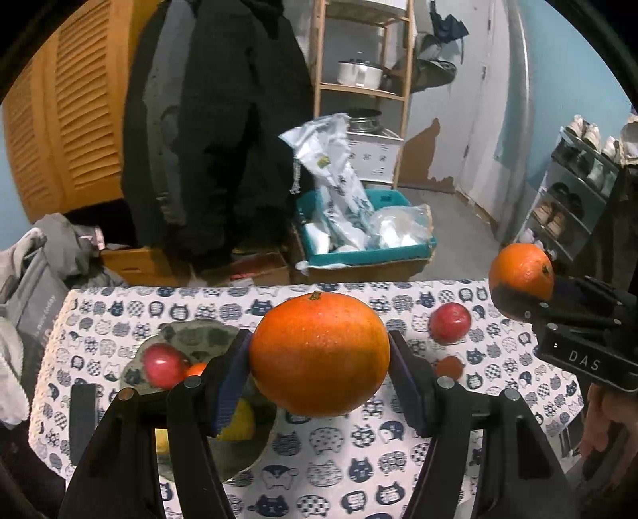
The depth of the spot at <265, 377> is 8.9 centimeters.
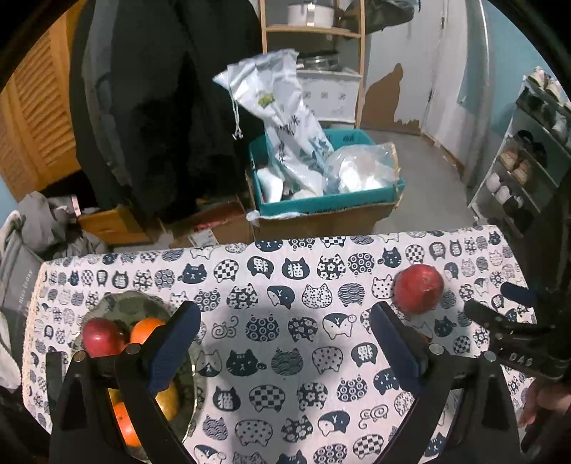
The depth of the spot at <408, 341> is 7.2 centimeters.
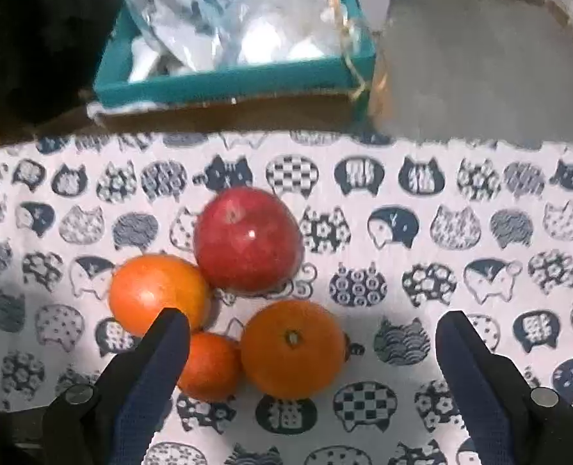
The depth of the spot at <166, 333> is 10.0 centimeters.
